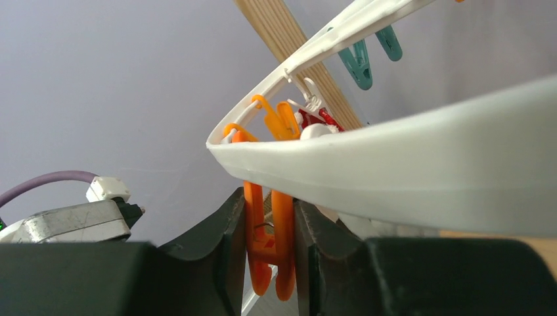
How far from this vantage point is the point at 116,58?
0.481 meters

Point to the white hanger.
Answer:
[407,151]

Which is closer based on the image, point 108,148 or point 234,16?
point 108,148

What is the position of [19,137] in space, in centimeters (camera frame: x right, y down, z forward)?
(-39.6, -3.7, 43.5)

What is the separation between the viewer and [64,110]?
45.7 cm

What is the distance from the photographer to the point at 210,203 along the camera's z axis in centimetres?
63.4

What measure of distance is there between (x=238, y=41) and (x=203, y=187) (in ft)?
1.042

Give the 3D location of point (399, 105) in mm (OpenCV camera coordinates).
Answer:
(290, -130, 658)

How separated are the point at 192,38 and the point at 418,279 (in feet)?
1.943

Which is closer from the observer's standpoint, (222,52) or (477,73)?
(477,73)

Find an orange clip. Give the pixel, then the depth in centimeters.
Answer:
(266, 260), 12.5 centimeters

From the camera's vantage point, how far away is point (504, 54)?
427mm

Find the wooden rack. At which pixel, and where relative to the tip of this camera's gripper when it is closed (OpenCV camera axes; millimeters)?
[286,39], offset (16, -167, 197)

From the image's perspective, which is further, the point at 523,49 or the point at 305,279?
the point at 523,49

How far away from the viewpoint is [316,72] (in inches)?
15.63

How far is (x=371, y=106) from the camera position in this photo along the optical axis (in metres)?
0.725

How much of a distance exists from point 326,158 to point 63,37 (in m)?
0.531

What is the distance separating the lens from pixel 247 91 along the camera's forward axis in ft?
2.052

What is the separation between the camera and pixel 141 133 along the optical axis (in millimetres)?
529

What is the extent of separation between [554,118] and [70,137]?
1.889 feet
